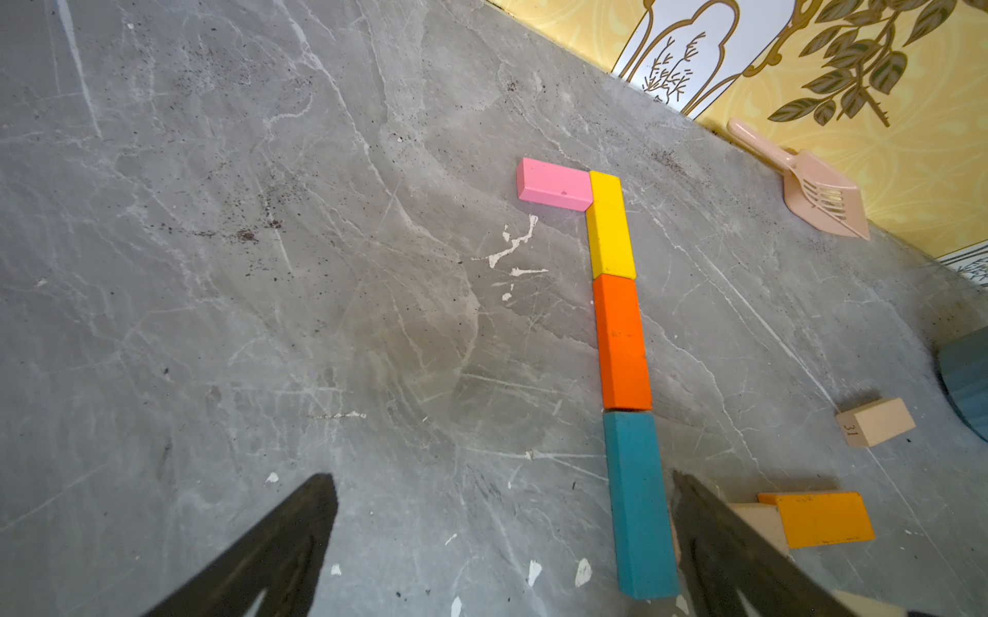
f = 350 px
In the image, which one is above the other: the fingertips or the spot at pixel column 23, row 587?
The fingertips appear above the spot at pixel column 23, row 587 in the image.
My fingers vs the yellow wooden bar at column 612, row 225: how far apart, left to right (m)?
Measured left/right from the fingertips, the yellow wooden bar at column 612, row 225 sits 0.092 m to the right.
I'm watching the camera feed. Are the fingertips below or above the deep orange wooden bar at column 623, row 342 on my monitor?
The fingertips appear below the deep orange wooden bar at column 623, row 342 in the image.
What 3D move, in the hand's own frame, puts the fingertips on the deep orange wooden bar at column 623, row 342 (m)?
Measured from the fingertips in the tool frame, the deep orange wooden bar at column 623, row 342 lies 0.088 m to the right, 0.045 m down and 0.138 m forward.
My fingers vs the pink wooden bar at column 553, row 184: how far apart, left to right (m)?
Measured left/right from the fingertips, the pink wooden bar at column 553, row 184 sits 0.044 m to the right.
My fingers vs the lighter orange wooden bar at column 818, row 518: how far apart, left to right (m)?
Measured left/right from the fingertips, the lighter orange wooden bar at column 818, row 518 sits 0.220 m to the right.
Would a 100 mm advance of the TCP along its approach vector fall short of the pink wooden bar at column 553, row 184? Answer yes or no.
Yes.
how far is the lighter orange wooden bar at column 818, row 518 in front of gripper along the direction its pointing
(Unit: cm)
Looking down the gripper's axis, the fingertips are behind the lighter orange wooden bar at column 818, row 518 by 8.4 cm.
